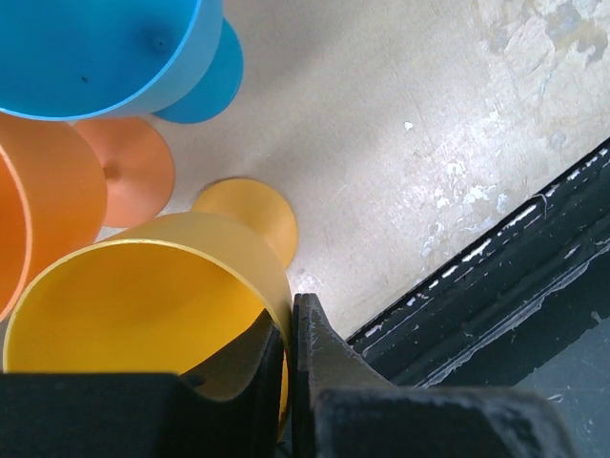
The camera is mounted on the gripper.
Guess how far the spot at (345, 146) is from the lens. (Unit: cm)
27.6 centimetres.
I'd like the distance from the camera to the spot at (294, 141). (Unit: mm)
274 millimetres.
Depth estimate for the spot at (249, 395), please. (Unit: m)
0.061 metres.
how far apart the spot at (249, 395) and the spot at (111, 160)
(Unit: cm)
24.6 centimetres.
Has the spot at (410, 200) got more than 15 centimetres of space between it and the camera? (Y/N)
Y.
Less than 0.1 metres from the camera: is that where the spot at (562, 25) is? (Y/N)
N.
